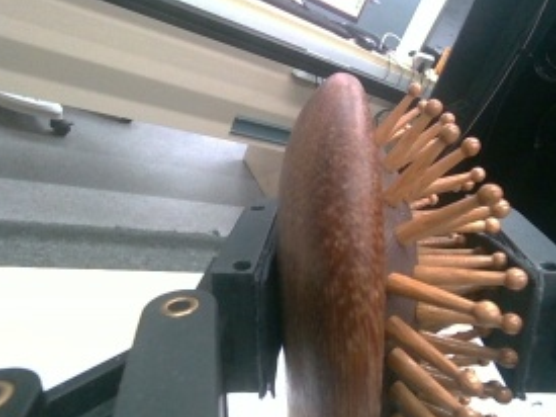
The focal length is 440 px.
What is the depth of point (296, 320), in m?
0.076
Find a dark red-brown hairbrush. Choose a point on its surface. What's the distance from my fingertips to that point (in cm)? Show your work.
Where the fingertips would meet: at (369, 235), depth ≈ 11.4 cm
Dark red-brown hairbrush: at (332, 268), depth ≈ 7.0 cm
Forward = object depth − fingertip depth = 7.0 − 11.4 = -4.4 cm
Right of the fingertips ≈ -1.0 cm
Down from the fingertips ≈ 0.2 cm
Distance = √(forward² + right² + down²) = √((-4.4)² + (-1.0)² + 0.2²) = 4.5 cm
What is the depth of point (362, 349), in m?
0.070
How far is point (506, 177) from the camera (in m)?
1.425
